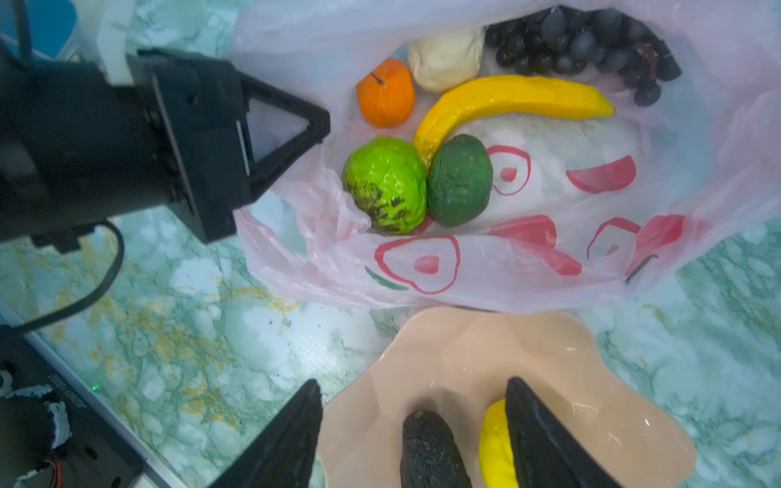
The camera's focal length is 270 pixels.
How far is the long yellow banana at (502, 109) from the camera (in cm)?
23.1
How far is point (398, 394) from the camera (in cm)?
22.6
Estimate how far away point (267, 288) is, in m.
0.259
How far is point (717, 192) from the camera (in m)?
0.171
